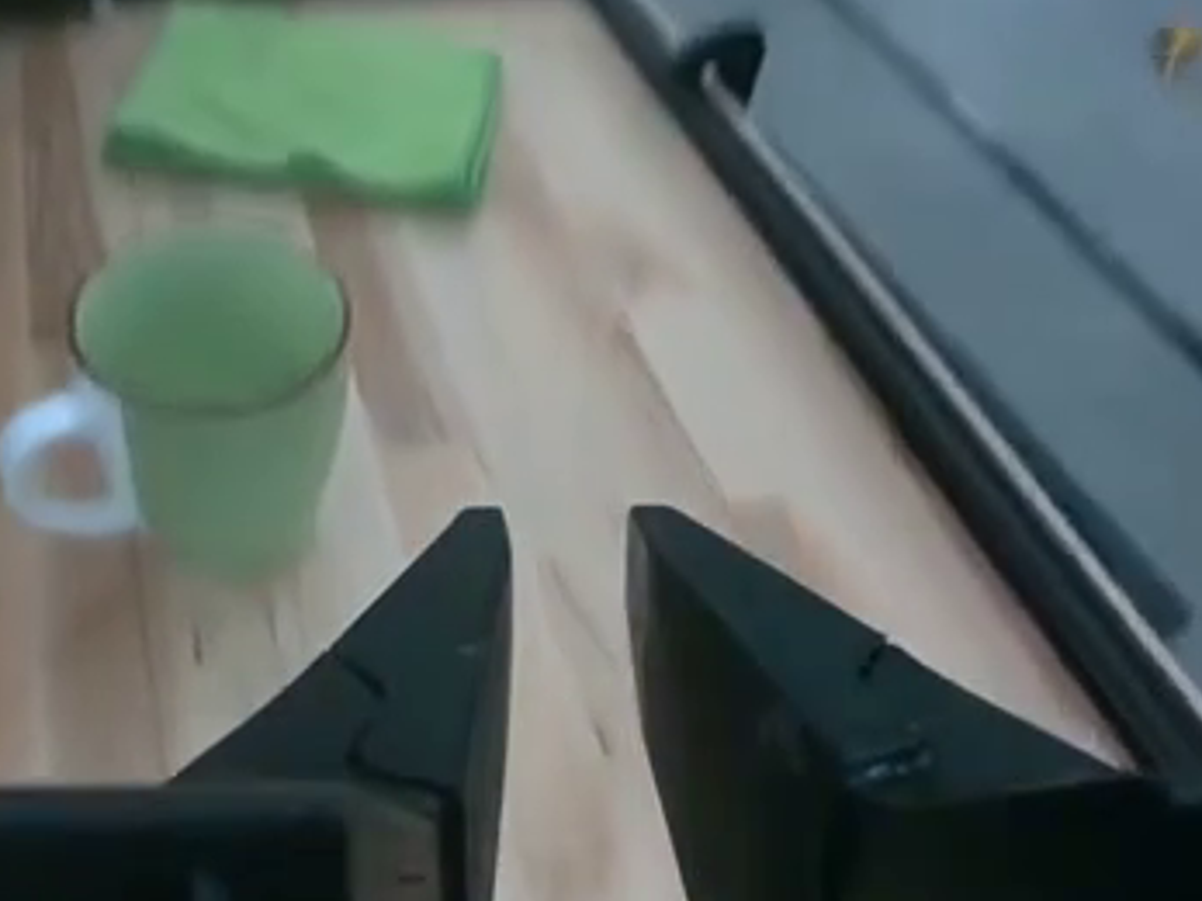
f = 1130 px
To hold on to the green mug for as long as possible while panning, which way should the camera go, right or left? Answer: left
To make the centring error on the green mug worse, should the camera be rotated right or left? Answer: right
If you covered the right half of this photo with your hand, would most of the green cloth at (289, 102) still be visible? Answer: yes
